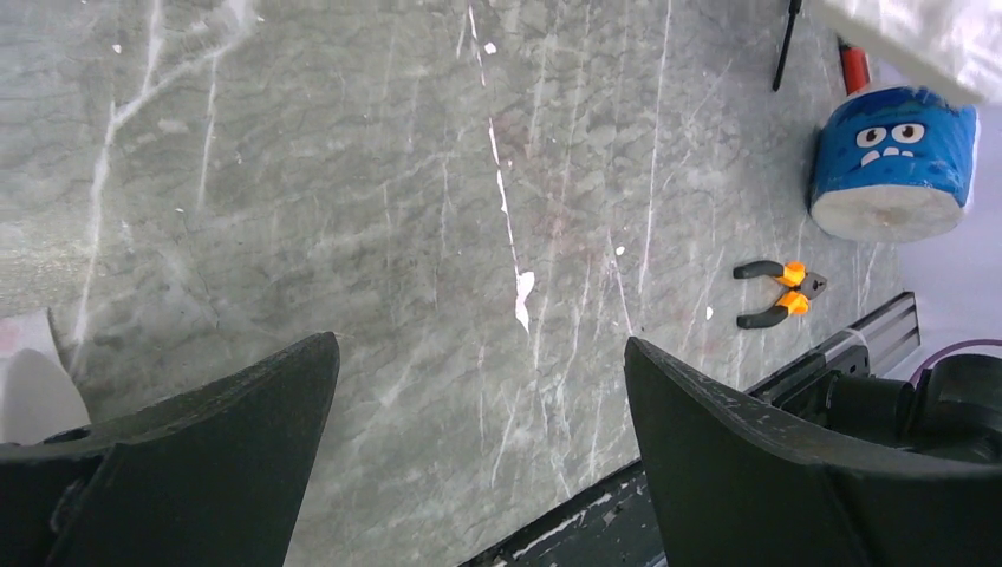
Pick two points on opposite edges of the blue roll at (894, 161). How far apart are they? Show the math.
Physical size ≈ 13.6 cm
Edges: (887, 241), (901, 87)
Size in pixels = √((901 - 887)² + (241 - 87)²) = 155 px
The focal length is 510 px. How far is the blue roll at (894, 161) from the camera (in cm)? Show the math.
Depth = focal length · physical size / size in pixels = 510 · 13.6 / 155 = 44.7 cm
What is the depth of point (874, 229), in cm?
46.9
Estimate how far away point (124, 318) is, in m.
0.175
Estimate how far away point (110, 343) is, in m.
0.173
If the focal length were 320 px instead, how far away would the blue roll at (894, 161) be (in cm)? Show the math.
Depth = focal length · physical size / size in pixels = 320 · 13.6 / 155 = 28.1 cm
